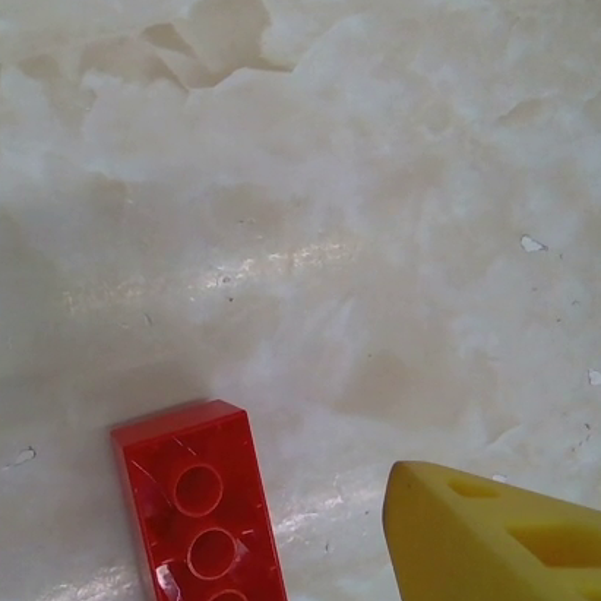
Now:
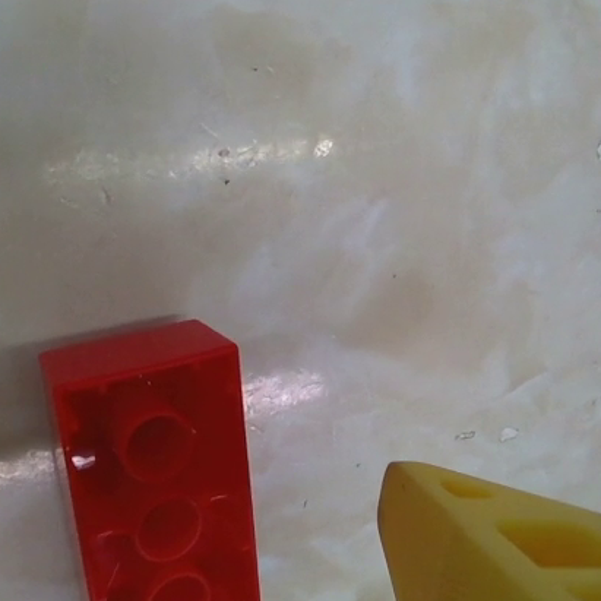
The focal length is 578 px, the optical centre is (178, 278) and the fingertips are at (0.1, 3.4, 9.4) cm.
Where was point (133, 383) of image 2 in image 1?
[176, 443]
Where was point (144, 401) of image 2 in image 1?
[185, 456]
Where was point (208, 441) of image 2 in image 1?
[234, 485]
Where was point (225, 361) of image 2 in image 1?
[239, 422]
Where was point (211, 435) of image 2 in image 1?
[236, 480]
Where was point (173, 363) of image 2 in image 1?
[202, 426]
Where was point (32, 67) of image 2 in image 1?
[94, 240]
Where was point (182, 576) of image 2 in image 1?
[226, 592]
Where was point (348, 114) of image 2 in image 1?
[314, 243]
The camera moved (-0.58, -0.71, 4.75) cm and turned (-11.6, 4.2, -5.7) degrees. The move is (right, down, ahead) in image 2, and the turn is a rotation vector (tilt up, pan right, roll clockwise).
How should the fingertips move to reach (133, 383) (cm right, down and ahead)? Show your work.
In image 1: (176, 443)
Lens distortion: small
Without the rotation = (176, 443) rotated by (11.6, -4.2, 5.7) degrees = (124, 319)
Disparity in y = 319 - 383 = -64 px
Pixels from centre = 319 - 278 = 41 px
Depth = (focal length * move down - pixels from centre * move ahead) / disparity = (578 * (-0.71) - 41 * 4.75) / (-64) = (-410.38 - 194.75) / (-64) = -605.13 / (-64) = 9.5 cm
Right of the camera = (x - centre x) * depth / focal length = (133 - 178) * 9.5 / 578 = -0.7 cm
Down from the camera = (y - centre y) * depth / focal length = (383 - 278) * 9.5 / 578 = 1.7 cm
Offset = (right, down, depth) - fingertips = (-0.7, 1.7, 9.5) - (0.1, 3.4, 9.4) = (-0.8, -1.7, 0.1) cm
Between the fingers? maybe
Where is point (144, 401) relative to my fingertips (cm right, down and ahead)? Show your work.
In image 1: (185, 456)
Lens distortion: small
Without the rotation = (185, 456) rotated by (11.6, -4.2, 5.7) degrees = (132, 332)
Disparity in y = 332 - 401 = -69 px
Pixels from centre = 332 - 278 = 54 px
Depth = (focal length * move down - pixels from centre * move ahead) / disparity = (578 * (-0.71) - 54 * 4.75) / (-69) = (-410.38 - 256.5) / (-69) = -666.88 / (-69) = 9.7 cm
Right of the camera = (x - centre x) * depth / focal length = (144 - 178) * 9.7 / 578 = -0.6 cm
Down from the camera = (y - centre y) * depth / focal length = (401 - 278) * 9.7 / 578 = 2.1 cm
Offset = (right, down, depth) - fingertips = (-0.6, 2.1, 9.7) - (0.1, 3.4, 9.4) = (-0.7, -1.3, 0.3) cm
Between the fingers? maybe
